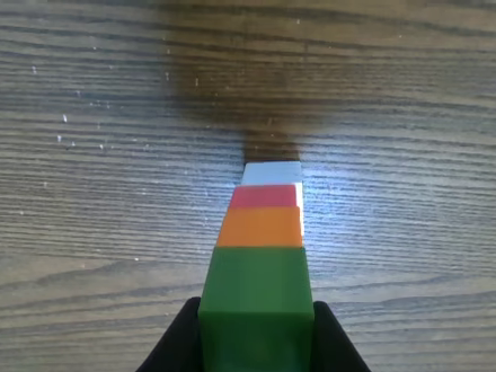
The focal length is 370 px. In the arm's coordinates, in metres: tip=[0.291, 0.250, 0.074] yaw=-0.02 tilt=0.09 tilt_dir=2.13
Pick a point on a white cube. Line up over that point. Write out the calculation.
White cube: at (274, 173)
Going straight down, the gripper lands at: (263, 320)
Error right in the picture ≈ 0.000 m
Error up in the picture ≈ 0.016 m
Picture right, in the arm's axes = (cos(yaw), sin(yaw)) = (cos(-0.02), sin(-0.02)) = (1.000, -0.020)
Picture up, in the arm's axes = (-sin(yaw), cos(yaw)) = (0.020, 1.000)
Move = error right * picture right + error up * picture up = 0.000 * (1.000, -0.020) + 0.016 * (0.020, 1.000) = (0.000, 0.016) m
New position = tip + move = (0.291, 0.250) + (0.000, 0.016) = (0.291, 0.266) m
Length of the move = sqrt(0.000^2 + 0.016^2) = 0.016 m
Lined up before the move (within 0.02 m)? 0.016 < 0.02, so yes
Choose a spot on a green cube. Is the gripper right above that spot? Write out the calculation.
Green cube: at (255, 283)
Going straight down, the gripper lands at: (263, 320)
Error right in the picture ≈ -0.002 m
Error up in the picture ≈ 0.013 m
Picture right, in the arm's axes = (cos(yaw), sin(yaw)) = (cos(-0.02), sin(-0.02)) = (1.000, -0.020)
Picture up, in the arm's axes = (-sin(yaw), cos(yaw)) = (0.020, 1.000)
Move = error right * picture right + error up * picture up = -0.002 * (1.000, -0.020) + 0.013 * (0.020, 1.000) = (-0.002, 0.013) m
New position = tip + move = (0.291, 0.250) + (-0.002, 0.013) = (0.289, 0.263) m
Length of the move = sqrt((-0.002)^2 + 0.013^2) = 0.013 m
Lined up (within 0.02 m)? 0.013 < 0.02, so yes
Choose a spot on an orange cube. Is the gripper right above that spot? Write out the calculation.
Orange cube: at (260, 227)
Going straight down, the gripper lands at: (263, 320)
Error right in the picture ≈ -0.002 m
Error up in the picture ≈ 0.015 m
Picture right, in the arm's axes = (cos(yaw), sin(yaw)) = (cos(-0.02), sin(-0.02)) = (1.000, -0.020)
Picture up, in the arm's axes = (-sin(yaw), cos(yaw)) = (0.020, 1.000)
Move = error right * picture right + error up * picture up = -0.002 * (1.000, -0.020) + 0.015 * (0.020, 1.000) = (-0.002, 0.015) m
New position = tip + move = (0.291, 0.250) + (-0.002, 0.015) = (0.289, 0.265) m
Length of the move = sqrt((-0.002)^2 + 0.015^2) = 0.015 m
Lined up (within 0.02 m)? 0.015 < 0.02, so yes
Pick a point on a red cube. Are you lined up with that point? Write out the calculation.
Red cube: at (266, 196)
Going straight down, the gripper lands at: (263, 320)
Error right in the picture ≈ -0.002 m
Error up in the picture ≈ 0.017 m
Picture right, in the arm's axes = (cos(yaw), sin(yaw)) = (cos(-0.02), sin(-0.02)) = (1.000, -0.020)
Picture up, in the arm's axes = (-sin(yaw), cos(yaw)) = (0.020, 1.000)
Move = error right * picture right + error up * picture up = -0.002 * (1.000, -0.020) + 0.017 * (0.020, 1.000) = (-0.002, 0.017) m
New position = tip + move = (0.291, 0.250) + (-0.002, 0.017) = (0.289, 0.267) m
Length of the move = sqrt((-0.002)^2 + 0.017^2) = 0.017 m
Lined up (within 0.02 m)? 0.017 < 0.02, so yes
